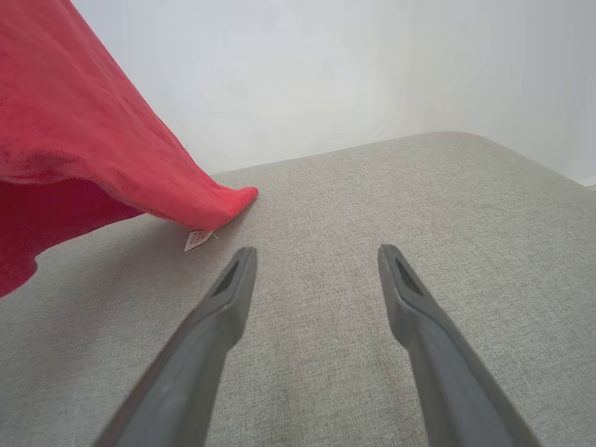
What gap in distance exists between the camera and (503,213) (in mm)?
247

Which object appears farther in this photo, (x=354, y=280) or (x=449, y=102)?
(x=449, y=102)

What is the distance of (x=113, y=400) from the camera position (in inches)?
6.75

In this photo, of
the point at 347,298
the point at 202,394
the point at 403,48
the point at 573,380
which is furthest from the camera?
the point at 403,48

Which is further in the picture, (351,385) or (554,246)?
(554,246)

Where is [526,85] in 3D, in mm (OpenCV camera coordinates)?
(450, -273, 565)

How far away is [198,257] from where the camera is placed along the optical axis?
261 mm

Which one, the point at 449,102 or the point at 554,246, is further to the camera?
the point at 449,102

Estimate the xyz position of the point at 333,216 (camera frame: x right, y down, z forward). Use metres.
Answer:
(0.034, -0.006, 0.278)

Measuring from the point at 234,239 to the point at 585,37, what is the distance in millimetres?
743

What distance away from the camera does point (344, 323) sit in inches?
7.24

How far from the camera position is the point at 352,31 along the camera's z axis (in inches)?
20.57

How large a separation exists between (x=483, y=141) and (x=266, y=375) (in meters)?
0.432

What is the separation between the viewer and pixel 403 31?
20.66 inches

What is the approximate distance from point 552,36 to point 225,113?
618 mm

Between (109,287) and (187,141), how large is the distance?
1.308ft

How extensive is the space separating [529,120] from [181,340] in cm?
76.9

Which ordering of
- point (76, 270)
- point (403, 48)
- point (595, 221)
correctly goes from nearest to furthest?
point (595, 221), point (76, 270), point (403, 48)

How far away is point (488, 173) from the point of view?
1.027 feet

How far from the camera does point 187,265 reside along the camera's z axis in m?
0.256

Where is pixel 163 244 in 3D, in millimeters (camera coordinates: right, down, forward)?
(-121, 20, 288)

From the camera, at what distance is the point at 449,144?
40.5 cm

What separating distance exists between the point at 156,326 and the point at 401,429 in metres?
0.165
